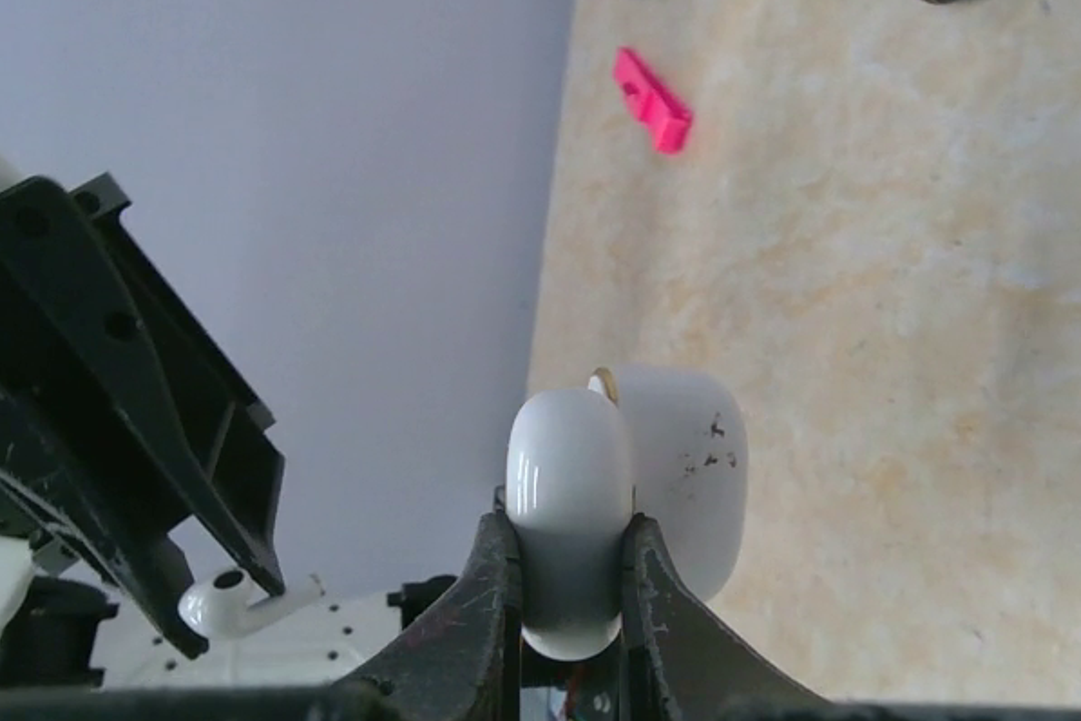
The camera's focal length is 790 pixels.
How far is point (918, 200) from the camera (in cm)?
32.6
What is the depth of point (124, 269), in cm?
21.7
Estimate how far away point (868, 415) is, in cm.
34.7
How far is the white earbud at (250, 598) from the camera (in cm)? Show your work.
Actual size ≈ 1.5 cm
Endpoints: (236, 569), (263, 626)
Size in the image = √((263 - 236)² + (626 - 569)²) = 63 px
Depth = focal length × actual size / size in the image = 790 × 1.5 / 63 = 18.8 cm
